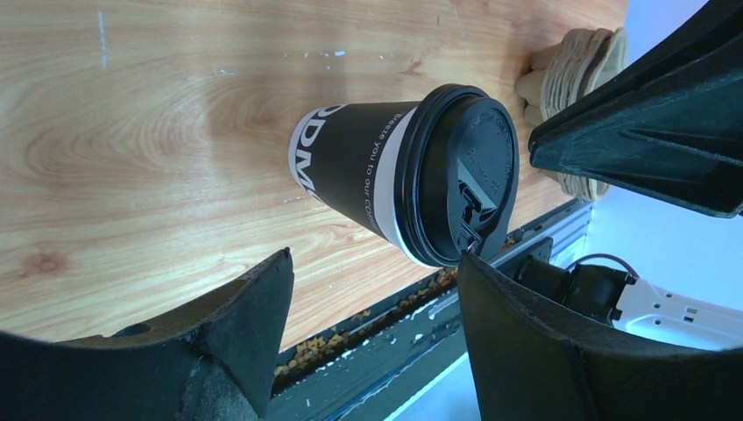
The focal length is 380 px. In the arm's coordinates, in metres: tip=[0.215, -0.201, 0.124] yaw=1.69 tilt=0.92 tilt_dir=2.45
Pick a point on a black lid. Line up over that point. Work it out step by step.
Black lid: pixel (460, 174)
Going straight down, the gripper lands at: (241, 197)
Offset right in the image ≈ 0.049 m
Offset up in the image ≈ 0.027 m
Image right, in the arm's axes = (cos(yaw), sin(yaw)) = (cos(1.69), sin(1.69)) = (-0.119, 0.993)
Image up, in the arm's axes = (-sin(yaw), cos(yaw)) = (-0.993, -0.119)
Move = offset right × image right + offset up × image up = 0.049 × (-0.119, 0.993) + 0.027 × (-0.993, -0.119) = (-0.033, 0.045) m
Goal = tip + move = (0.215, -0.201) + (-0.033, 0.045) = (0.182, -0.156) m
Length of the move = √((-0.033)² + 0.045²) = 0.056 m
Lined up already (within 0.02 m)? 0.056 ≥ 0.02, so no
